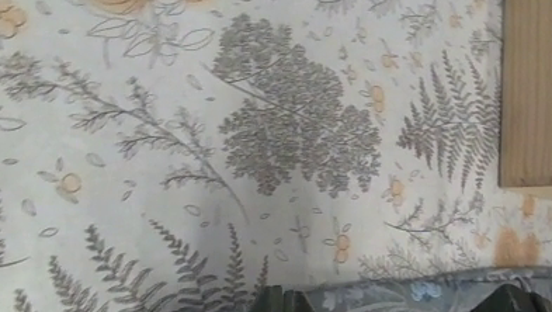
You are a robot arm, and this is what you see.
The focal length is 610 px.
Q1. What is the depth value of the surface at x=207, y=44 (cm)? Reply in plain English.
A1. In this image, the depth of the surface at x=207, y=44 is roughly 30 cm.

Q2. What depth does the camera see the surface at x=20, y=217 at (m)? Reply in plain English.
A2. The depth of the surface at x=20, y=217 is 0.23 m.

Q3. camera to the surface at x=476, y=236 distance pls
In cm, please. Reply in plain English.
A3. Along the camera's viewing axis, the surface at x=476, y=236 is 45 cm out.

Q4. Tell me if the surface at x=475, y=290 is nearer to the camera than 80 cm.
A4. Yes

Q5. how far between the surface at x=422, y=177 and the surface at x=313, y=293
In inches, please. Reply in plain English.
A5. The vector from the surface at x=422, y=177 to the surface at x=313, y=293 has a length of 5 in.

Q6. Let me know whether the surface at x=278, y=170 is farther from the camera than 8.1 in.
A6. Yes

